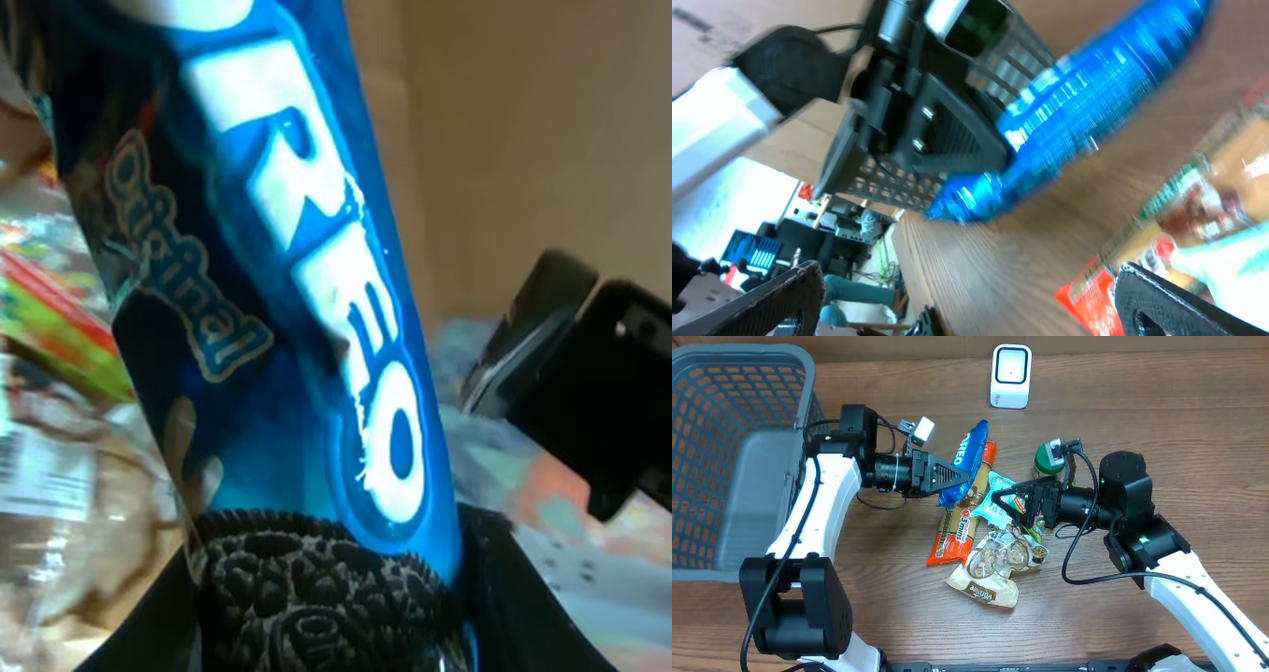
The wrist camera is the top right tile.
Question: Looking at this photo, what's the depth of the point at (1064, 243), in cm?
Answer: The depth is 38 cm.

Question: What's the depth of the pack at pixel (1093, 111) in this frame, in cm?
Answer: The depth is 14 cm.

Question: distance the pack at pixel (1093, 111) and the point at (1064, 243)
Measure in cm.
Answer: I get 28 cm.

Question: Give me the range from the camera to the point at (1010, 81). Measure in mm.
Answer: About 477 mm from the camera.

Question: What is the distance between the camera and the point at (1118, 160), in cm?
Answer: Around 37 cm.

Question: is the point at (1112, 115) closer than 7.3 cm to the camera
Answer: nope

